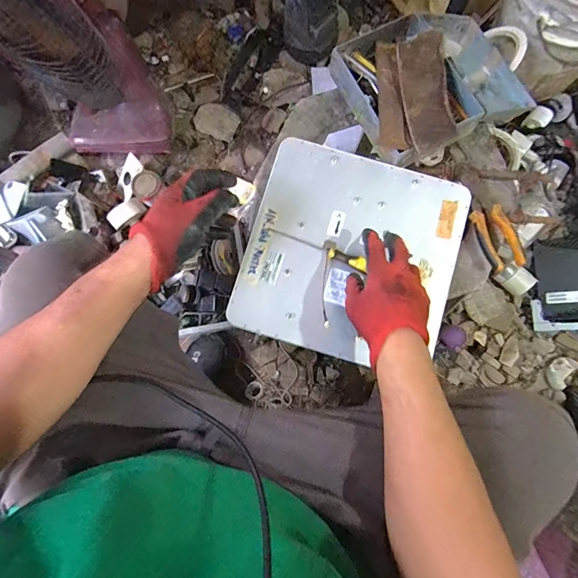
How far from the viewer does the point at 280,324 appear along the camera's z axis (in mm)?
521

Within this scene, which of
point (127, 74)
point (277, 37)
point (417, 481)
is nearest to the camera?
point (417, 481)

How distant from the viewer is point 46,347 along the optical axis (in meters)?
0.325

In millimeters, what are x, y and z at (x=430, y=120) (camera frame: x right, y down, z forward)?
(206, -246, 523)

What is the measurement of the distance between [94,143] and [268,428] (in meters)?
0.855

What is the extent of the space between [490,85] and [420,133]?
0.183 m

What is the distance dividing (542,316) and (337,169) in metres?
0.667

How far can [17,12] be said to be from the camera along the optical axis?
0.742 m

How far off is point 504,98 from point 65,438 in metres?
0.778

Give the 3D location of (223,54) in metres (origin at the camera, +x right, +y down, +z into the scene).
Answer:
(-0.195, -0.694, 1.060)

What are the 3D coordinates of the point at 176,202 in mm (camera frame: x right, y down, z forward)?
(-120, -92, 382)

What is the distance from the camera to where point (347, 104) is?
0.597 m

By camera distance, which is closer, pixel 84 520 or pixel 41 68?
pixel 84 520

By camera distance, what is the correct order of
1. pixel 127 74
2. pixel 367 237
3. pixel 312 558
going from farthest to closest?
pixel 127 74 → pixel 367 237 → pixel 312 558

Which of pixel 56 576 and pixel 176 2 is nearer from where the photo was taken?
pixel 56 576

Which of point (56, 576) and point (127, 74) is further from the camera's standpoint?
point (127, 74)

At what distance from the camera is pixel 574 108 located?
945 millimetres

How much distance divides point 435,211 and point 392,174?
8.6 centimetres

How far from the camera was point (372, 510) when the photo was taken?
37.7 centimetres

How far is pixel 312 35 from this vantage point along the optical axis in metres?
0.936

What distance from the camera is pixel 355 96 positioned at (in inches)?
23.01

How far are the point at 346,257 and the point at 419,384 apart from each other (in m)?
0.224

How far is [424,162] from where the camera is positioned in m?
0.582
